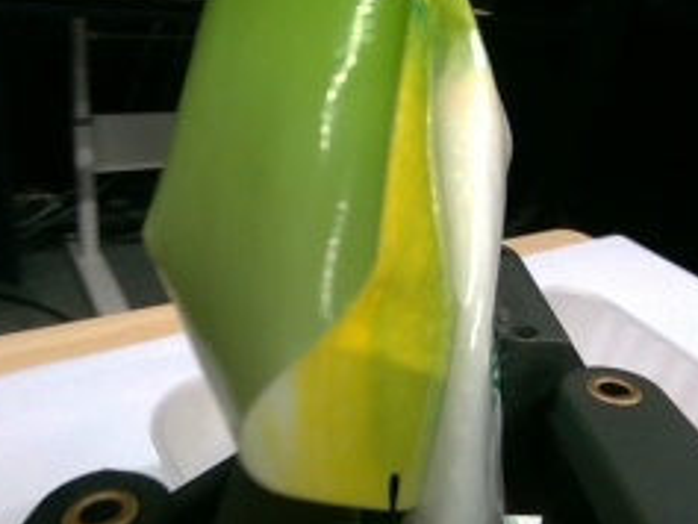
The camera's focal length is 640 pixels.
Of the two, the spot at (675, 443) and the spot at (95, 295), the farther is the spot at (95, 295).
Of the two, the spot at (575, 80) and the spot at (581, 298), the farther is the spot at (575, 80).
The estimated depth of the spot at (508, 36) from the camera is 1.44 m.
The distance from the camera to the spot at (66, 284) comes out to 1.59 m.
